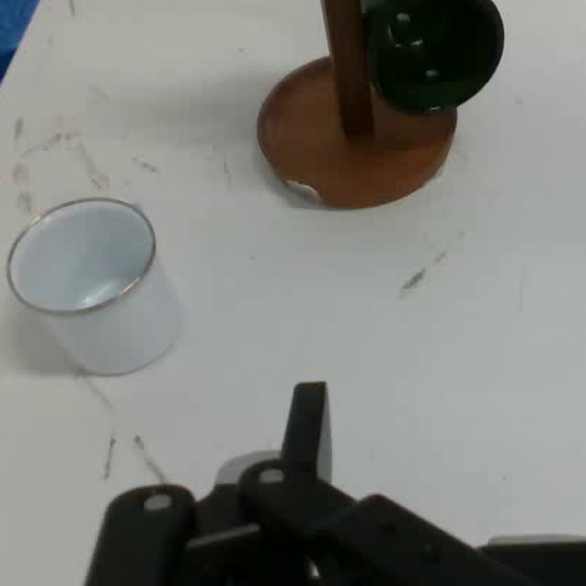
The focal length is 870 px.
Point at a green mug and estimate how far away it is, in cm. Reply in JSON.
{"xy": [430, 35], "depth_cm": 56.8}
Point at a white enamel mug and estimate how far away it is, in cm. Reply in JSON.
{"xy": [94, 286], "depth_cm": 58.6}
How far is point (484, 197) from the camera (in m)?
0.61
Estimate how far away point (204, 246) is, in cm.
59.9
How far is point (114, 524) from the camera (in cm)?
12.5
